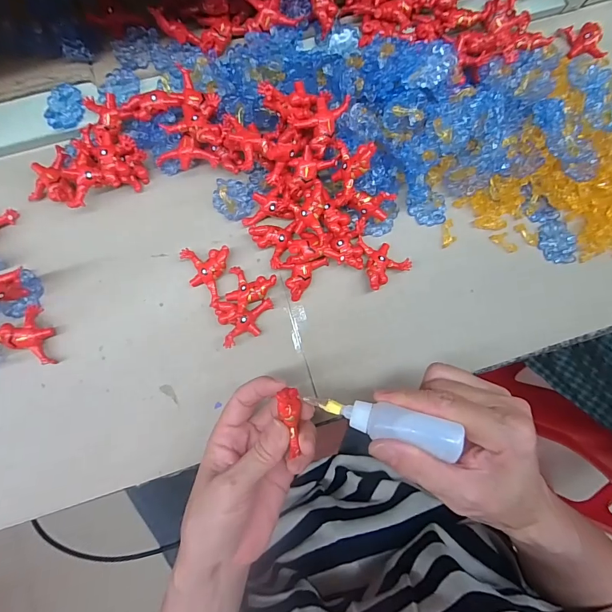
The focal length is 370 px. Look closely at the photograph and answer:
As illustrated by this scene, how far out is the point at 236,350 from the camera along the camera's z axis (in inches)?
12.06

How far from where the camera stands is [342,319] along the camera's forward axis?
31.0 centimetres

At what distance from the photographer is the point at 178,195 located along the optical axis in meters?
0.318

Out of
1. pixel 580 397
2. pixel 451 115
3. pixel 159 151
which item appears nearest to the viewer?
pixel 451 115

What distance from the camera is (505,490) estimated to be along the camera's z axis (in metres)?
0.204

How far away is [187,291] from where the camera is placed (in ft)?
1.009

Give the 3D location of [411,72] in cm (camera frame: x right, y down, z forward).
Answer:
(8.0, -17.7, 27.1)

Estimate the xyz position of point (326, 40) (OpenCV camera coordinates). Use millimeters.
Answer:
(17, -226, 305)

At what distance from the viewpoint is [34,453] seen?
0.982 ft

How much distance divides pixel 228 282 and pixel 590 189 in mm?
313

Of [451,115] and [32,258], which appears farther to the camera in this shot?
[32,258]

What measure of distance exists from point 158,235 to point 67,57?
0.513ft

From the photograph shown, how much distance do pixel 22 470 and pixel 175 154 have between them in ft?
0.910

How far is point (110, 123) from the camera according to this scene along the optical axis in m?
0.297

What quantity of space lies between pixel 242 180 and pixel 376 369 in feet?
0.645

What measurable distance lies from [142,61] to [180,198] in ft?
0.382

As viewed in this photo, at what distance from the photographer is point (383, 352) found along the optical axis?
0.997 ft

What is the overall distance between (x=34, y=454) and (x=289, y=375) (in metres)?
0.209

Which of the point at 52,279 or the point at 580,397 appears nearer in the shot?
the point at 52,279

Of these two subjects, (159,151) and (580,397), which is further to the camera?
(580,397)

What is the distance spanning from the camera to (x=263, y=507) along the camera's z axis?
0.264 m

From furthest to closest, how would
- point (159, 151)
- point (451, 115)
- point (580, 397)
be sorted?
point (580, 397) > point (159, 151) > point (451, 115)

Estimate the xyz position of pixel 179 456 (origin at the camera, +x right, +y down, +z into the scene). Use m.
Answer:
(-0.101, 0.119, 0.300)
